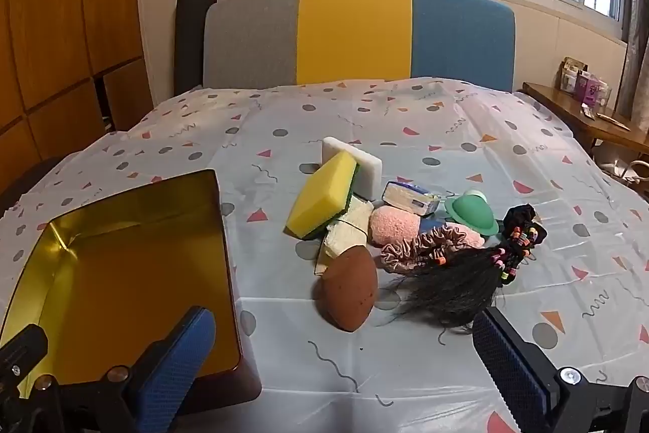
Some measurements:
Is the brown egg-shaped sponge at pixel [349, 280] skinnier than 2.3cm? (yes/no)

no

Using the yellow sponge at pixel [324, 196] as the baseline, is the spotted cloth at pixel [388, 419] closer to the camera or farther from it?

closer

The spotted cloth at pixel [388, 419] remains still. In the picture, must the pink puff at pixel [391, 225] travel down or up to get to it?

down

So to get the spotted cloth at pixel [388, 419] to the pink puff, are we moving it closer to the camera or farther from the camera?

farther

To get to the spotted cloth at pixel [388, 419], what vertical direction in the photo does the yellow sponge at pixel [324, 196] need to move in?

down

